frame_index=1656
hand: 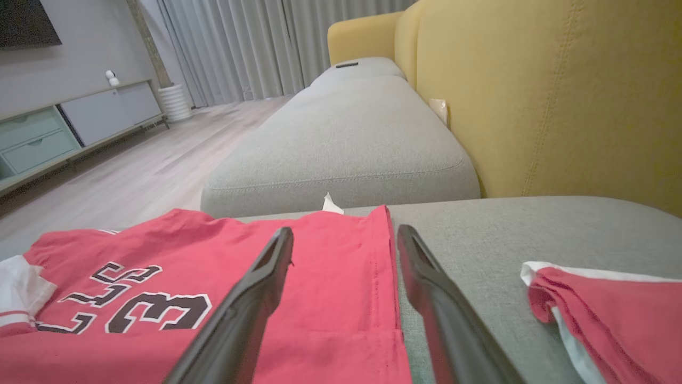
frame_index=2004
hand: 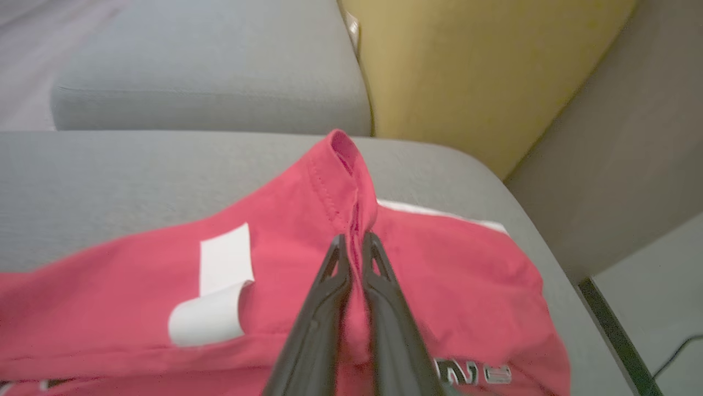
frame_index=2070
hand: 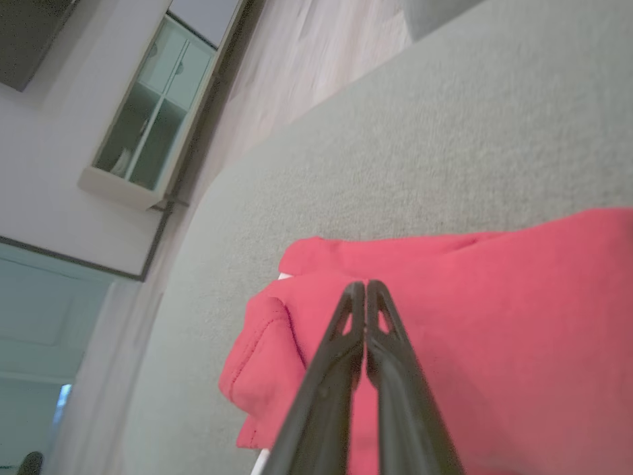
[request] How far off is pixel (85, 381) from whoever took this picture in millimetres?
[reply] 2510 mm, roughly.
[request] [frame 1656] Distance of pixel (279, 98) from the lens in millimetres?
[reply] That's 3332 mm.
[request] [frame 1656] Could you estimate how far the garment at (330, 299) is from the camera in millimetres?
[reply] I'd estimate 192 mm.
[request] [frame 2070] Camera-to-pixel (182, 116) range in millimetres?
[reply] It's 2076 mm away.
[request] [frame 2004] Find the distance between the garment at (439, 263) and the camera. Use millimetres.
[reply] 213 mm from the camera.
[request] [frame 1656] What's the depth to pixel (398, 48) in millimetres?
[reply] Close to 1923 mm.
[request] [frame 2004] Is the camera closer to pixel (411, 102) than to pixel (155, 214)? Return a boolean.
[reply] False
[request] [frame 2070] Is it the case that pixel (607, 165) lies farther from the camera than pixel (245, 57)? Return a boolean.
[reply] False
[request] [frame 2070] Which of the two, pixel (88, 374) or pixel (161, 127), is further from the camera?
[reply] Pixel (88, 374) sits farther back.
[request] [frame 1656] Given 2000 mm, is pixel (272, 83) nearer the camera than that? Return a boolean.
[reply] False
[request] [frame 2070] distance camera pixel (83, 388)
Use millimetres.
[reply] Roughly 2505 mm.
